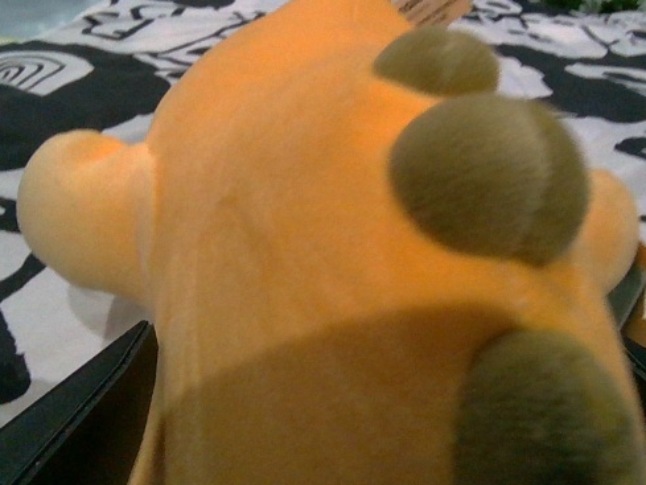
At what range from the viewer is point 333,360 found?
0.217 ft

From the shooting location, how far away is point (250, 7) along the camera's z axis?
811mm

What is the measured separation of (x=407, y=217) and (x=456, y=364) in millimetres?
19

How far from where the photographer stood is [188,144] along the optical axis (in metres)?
0.12

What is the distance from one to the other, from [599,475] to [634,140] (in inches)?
16.44

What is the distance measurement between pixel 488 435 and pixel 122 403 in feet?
0.18

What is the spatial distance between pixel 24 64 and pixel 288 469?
53.3cm

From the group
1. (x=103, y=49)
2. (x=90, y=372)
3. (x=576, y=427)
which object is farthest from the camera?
(x=103, y=49)

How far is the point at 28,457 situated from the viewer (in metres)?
0.07

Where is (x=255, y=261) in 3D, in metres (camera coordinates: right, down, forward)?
(-0.010, 0.003, 0.077)

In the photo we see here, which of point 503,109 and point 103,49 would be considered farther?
point 103,49

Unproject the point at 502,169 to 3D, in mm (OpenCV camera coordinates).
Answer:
(21, -8, 60)

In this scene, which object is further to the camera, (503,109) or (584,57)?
(584,57)

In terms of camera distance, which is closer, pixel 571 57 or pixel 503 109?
pixel 503 109

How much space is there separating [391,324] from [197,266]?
0.134 feet

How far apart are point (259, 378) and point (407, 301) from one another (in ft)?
0.08

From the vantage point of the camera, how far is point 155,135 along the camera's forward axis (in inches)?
5.68

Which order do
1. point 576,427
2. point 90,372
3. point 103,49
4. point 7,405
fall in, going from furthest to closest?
1. point 103,49
2. point 7,405
3. point 90,372
4. point 576,427

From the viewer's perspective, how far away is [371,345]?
64mm

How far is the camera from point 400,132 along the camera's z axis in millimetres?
68

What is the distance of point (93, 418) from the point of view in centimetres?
7.7

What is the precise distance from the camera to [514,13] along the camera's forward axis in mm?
1014

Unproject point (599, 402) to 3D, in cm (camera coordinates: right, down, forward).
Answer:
(3.4, 2.0, 6.4)
